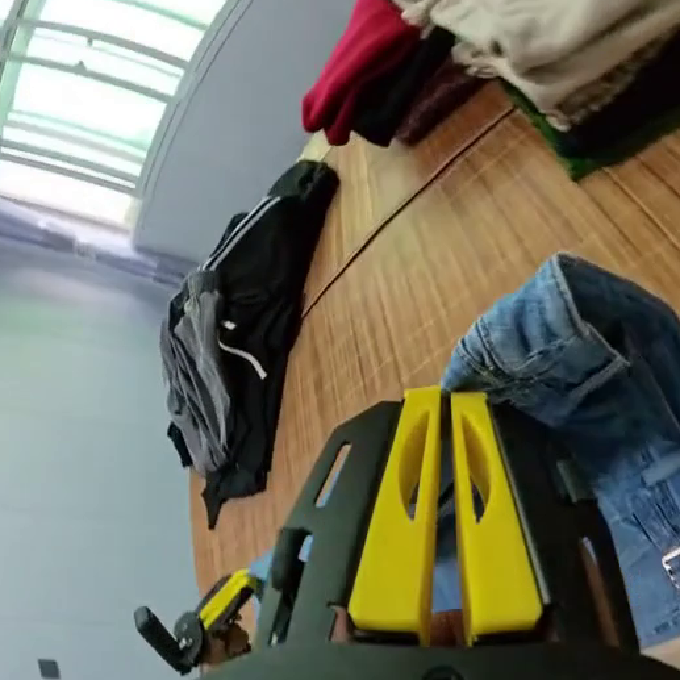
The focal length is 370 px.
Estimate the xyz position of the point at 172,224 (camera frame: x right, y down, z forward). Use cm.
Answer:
(-104.2, -71.7, 218.5)

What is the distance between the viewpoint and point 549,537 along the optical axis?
5.7 centimetres

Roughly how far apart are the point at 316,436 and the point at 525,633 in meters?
0.626

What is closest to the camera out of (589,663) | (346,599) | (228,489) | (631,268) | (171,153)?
(589,663)

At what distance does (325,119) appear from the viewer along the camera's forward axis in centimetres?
58.0

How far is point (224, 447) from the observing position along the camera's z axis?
0.899 metres

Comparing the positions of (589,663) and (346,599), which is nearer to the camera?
(589,663)

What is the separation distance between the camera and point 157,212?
211.6 cm

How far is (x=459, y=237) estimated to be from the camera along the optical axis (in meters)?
0.467

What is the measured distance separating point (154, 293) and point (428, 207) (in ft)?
7.463

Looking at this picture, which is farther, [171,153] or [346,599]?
[171,153]

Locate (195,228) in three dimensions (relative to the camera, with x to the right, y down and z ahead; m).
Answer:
(-0.901, -0.687, 2.211)

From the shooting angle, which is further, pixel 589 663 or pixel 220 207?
pixel 220 207

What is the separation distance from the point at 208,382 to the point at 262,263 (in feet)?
0.999

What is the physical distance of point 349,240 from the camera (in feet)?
2.420

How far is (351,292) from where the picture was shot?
67.0 centimetres

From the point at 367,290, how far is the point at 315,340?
0.594 feet

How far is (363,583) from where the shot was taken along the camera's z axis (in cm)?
5.9

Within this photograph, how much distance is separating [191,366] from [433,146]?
73.5 cm

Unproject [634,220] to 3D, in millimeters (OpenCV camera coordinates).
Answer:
(261, -127, 264)

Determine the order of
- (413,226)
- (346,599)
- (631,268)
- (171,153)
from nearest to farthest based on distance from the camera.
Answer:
(346,599), (631,268), (413,226), (171,153)

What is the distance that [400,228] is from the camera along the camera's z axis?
59.2 centimetres

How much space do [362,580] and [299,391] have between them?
0.708 metres
